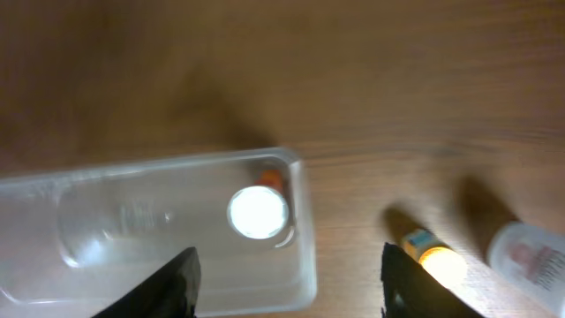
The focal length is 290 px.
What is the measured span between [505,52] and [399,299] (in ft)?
1.087

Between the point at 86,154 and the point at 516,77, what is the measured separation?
1.594 feet

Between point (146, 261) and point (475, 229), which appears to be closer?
point (475, 229)

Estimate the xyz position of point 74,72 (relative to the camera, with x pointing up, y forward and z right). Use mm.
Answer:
(98, 327, -237)

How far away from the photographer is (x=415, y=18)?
299 mm

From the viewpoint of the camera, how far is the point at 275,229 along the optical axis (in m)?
0.184

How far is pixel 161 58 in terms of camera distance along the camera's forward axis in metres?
0.320

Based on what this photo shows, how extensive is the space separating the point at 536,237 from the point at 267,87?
30.6 cm

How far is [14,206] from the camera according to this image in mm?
347

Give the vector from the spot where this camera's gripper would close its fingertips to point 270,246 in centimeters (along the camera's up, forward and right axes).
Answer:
(-6.8, 23.7, -1.1)

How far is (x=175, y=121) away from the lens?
32.5cm

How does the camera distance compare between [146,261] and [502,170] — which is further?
[146,261]

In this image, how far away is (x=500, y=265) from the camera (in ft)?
0.983

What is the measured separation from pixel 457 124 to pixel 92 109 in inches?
16.15

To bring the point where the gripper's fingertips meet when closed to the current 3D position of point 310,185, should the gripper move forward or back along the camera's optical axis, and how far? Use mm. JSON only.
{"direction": "forward", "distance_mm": 227}

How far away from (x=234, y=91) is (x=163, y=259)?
21.5cm

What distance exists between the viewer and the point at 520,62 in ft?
0.973

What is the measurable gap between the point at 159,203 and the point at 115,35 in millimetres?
197

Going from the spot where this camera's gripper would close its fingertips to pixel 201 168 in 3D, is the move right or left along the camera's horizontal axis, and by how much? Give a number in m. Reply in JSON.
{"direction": "left", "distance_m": 0.089}

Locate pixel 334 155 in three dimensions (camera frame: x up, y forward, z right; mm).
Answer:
(3, 317, 60)

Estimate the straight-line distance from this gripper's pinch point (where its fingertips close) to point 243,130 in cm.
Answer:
23.9

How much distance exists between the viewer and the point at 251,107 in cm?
31.8

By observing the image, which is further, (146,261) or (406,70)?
(146,261)

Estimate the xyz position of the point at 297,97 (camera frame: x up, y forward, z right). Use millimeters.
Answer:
(66, 314, 19)

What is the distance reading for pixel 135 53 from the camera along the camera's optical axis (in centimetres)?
32.1
